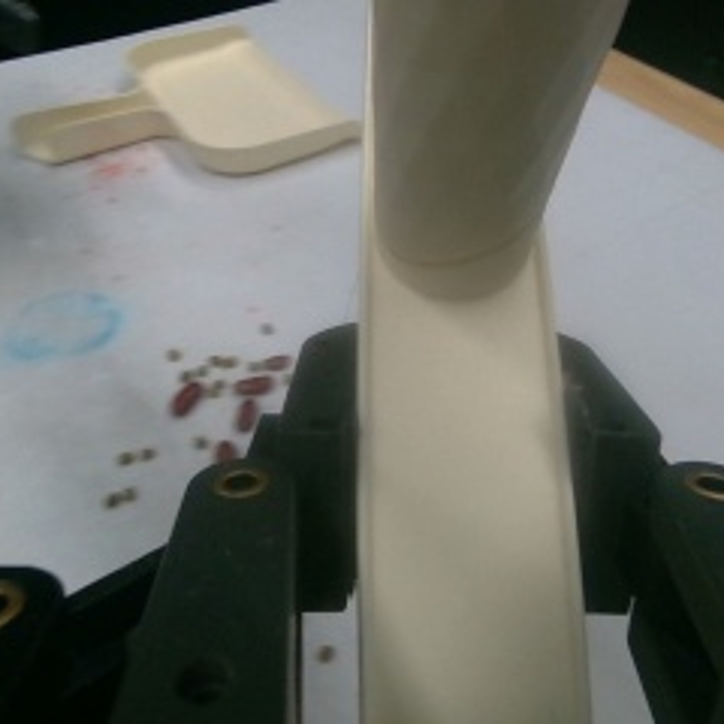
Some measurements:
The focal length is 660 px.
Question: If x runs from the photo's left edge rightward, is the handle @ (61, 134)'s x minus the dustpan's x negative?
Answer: Yes

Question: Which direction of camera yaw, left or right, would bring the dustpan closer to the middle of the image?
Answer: Left

